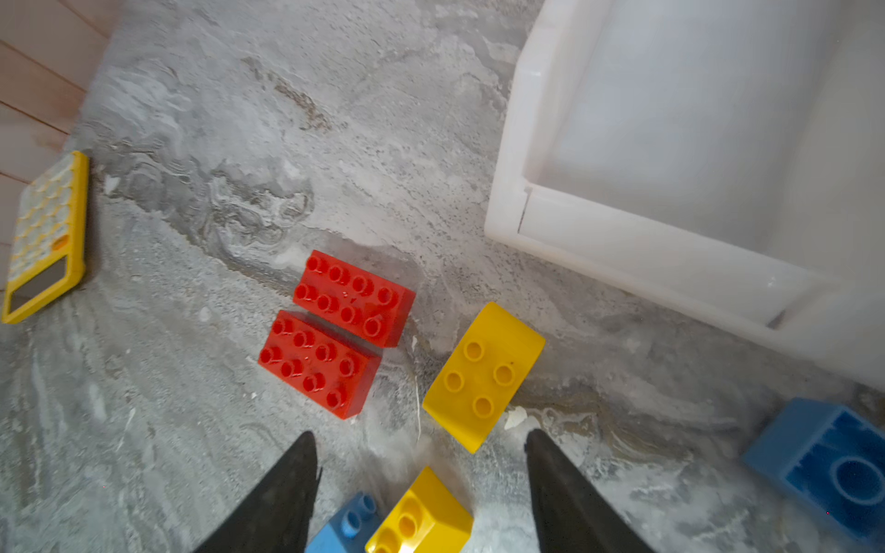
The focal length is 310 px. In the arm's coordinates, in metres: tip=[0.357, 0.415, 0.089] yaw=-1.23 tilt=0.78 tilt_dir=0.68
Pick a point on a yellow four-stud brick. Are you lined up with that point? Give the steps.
Yellow four-stud brick: at (483, 378)
Where the gripper would land if lowered vertically: (453, 417)
Offset right in the picture ≈ 0.014 m
Offset up in the picture ≈ 0.016 m
Picture right, in the arm's axes = (cos(yaw), sin(yaw)) = (cos(-1.23), sin(-1.23)) = (0.334, -0.942)
Picture up, in the arm's axes = (-sin(yaw), cos(yaw)) = (0.942, 0.334)
Move = offset right × picture right + offset up × picture up = 0.014 × (0.334, -0.942) + 0.016 × (0.942, 0.334) = (0.020, -0.008) m
New position = tip + move = (0.357, 0.415) + (0.020, -0.008) = (0.377, 0.407) m
Distance to move = √(0.020² + (-0.008)²) = 0.022 m
Lined up (within 0.02 m)? 0.022 ≥ 0.02, so no
